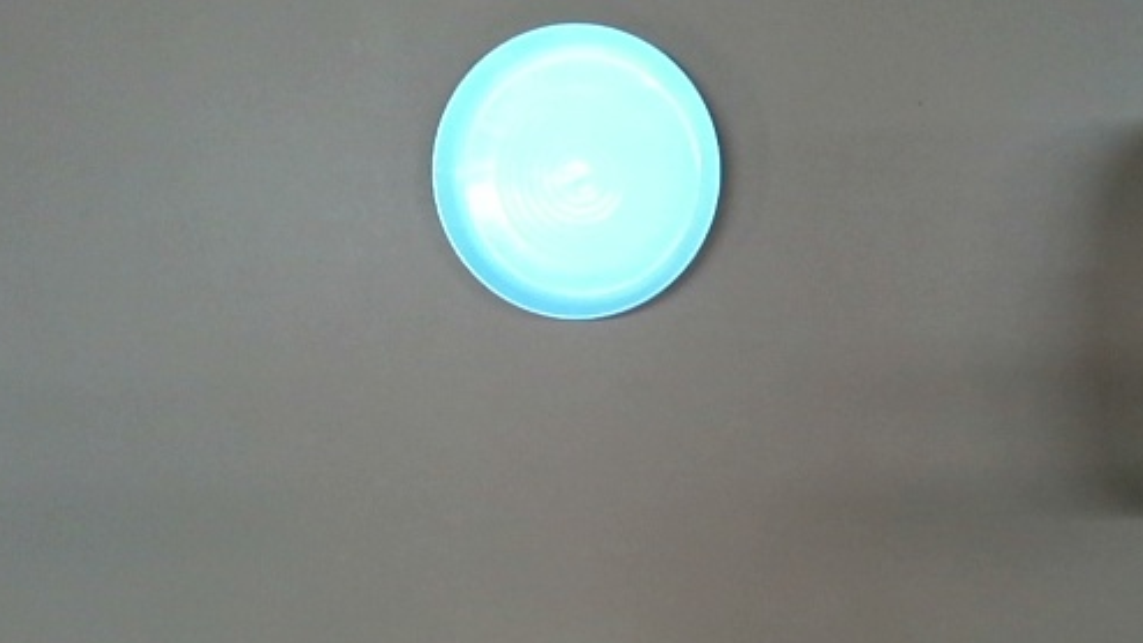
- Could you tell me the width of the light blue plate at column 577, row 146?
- Approximately 18.3 centimeters
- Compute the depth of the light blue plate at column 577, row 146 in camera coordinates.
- Approximately 58.0 centimeters
